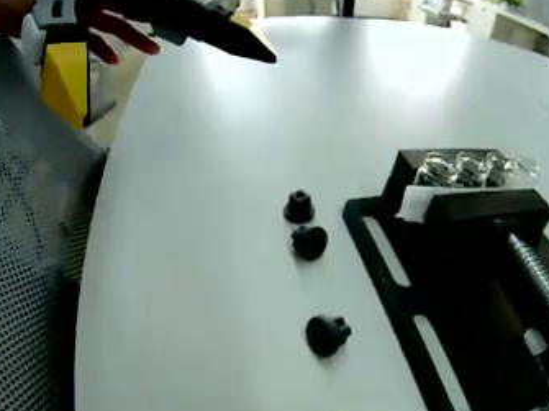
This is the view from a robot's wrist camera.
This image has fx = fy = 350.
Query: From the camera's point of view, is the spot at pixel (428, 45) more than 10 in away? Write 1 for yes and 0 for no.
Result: 1
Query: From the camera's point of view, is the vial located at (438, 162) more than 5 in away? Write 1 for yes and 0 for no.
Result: 1
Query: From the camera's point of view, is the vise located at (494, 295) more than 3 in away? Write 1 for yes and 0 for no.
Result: 1
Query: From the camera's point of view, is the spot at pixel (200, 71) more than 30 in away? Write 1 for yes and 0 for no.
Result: 0
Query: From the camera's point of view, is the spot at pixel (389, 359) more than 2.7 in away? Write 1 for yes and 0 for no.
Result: 1
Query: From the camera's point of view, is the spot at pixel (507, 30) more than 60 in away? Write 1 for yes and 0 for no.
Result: 1
